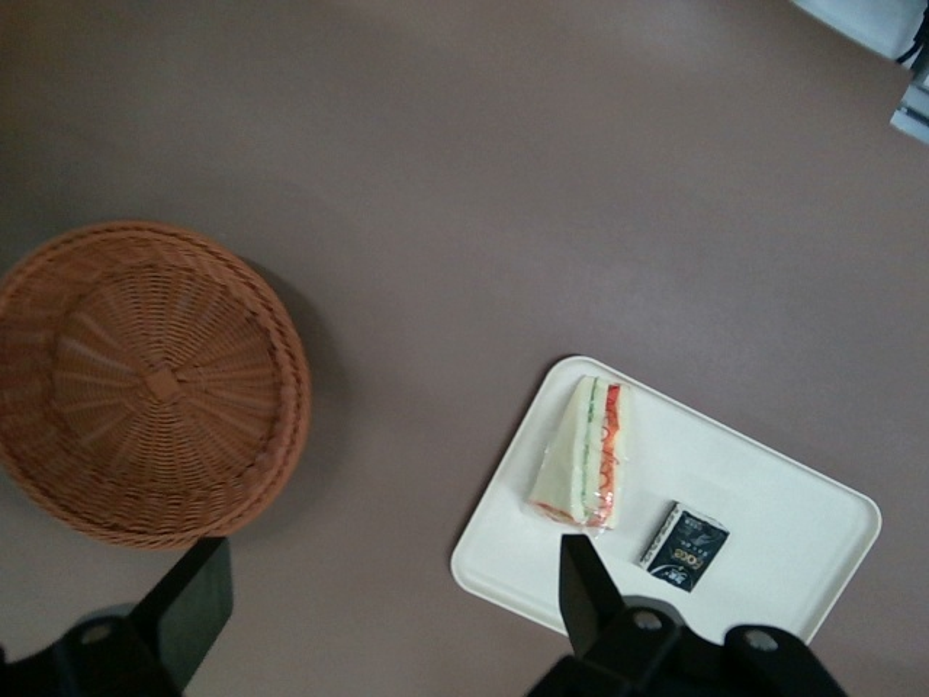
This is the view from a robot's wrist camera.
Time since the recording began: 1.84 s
Prompt: Confirm or deny: the small black packet near <685, 542> is wider than 0.1 m. Format: JSON
Response: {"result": false}

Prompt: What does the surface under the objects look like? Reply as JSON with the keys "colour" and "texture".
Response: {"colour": "greyish brown", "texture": "smooth and plain"}

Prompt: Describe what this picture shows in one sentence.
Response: Seen from above, a black gripper reaches in over a plain surface with an empty woven basket on the left and a white tray holding a wrapped sandwich and a small dark packet on the right.

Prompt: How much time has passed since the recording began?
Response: 1.84 s

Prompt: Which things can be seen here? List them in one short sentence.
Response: There is a round wicker basket, a white tray, a wrapped sandwich, a small dark packet and parts of a black gripper.

